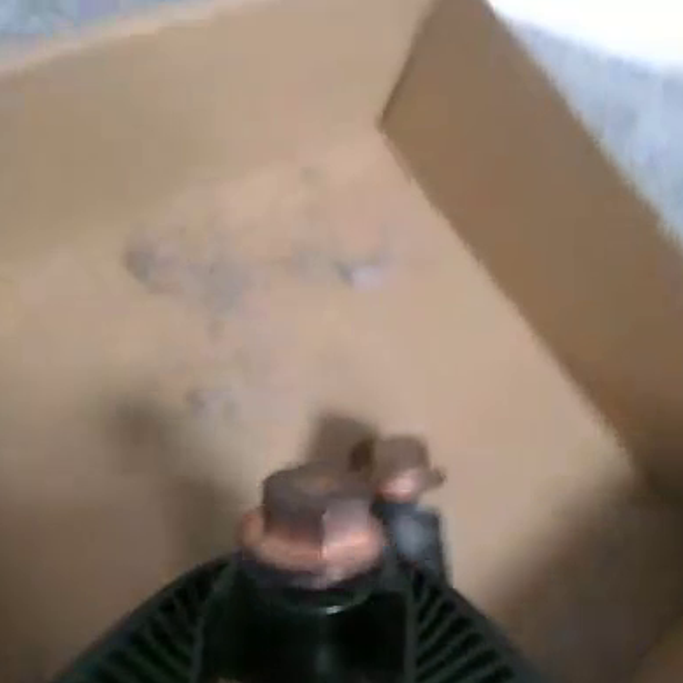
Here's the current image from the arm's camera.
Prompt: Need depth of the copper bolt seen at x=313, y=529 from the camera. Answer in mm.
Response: about 109 mm

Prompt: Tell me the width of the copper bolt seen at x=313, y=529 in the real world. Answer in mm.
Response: about 19 mm

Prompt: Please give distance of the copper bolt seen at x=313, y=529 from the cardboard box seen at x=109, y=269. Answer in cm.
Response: about 8.7 cm

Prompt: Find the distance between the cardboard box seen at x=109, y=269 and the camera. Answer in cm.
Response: about 16.7 cm

